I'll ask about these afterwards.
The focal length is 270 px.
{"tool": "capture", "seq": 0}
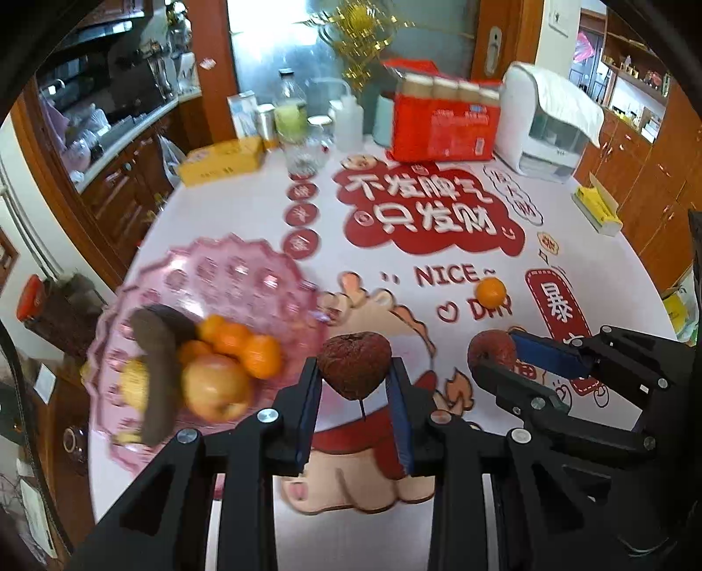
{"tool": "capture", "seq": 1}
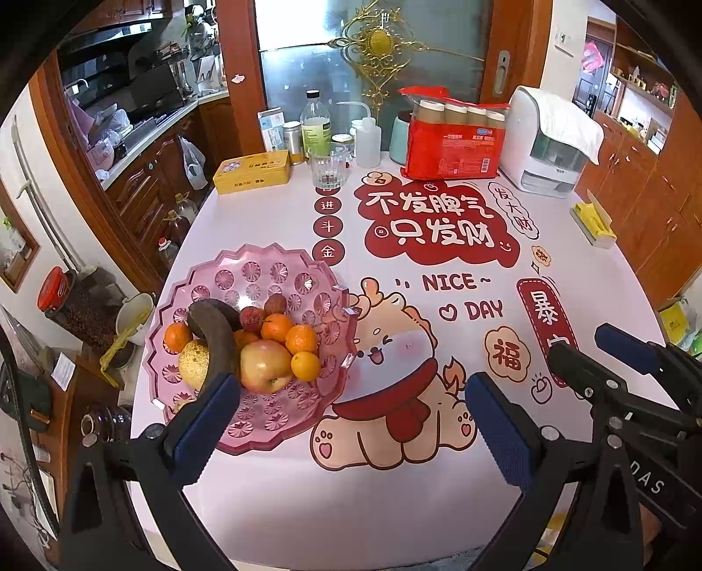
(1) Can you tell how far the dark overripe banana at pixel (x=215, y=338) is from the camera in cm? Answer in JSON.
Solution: {"value_cm": 26.4}
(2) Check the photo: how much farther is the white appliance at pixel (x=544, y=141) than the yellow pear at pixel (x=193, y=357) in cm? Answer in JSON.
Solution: {"value_cm": 18.5}
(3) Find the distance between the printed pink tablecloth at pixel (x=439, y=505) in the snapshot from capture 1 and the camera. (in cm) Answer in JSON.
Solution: {"value_cm": 23.2}
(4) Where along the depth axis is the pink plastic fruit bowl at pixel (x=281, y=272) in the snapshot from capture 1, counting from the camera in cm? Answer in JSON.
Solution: {"value_cm": 36.7}
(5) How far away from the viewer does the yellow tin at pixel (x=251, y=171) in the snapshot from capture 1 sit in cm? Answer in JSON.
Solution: {"value_cm": 54.1}
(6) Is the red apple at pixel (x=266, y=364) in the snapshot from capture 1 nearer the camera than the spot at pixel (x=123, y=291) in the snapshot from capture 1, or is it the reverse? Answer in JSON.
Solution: {"value": "red apple at pixel (x=266, y=364) in the snapshot from capture 1"}
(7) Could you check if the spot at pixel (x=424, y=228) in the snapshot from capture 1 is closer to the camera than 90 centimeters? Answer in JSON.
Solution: {"value": true}
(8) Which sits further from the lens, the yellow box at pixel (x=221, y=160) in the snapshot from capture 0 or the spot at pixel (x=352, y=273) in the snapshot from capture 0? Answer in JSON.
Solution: {"value": "yellow box at pixel (x=221, y=160) in the snapshot from capture 0"}
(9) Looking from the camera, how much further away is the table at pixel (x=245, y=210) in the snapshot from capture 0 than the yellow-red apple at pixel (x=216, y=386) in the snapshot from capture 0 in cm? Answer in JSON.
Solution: {"value_cm": 22.7}
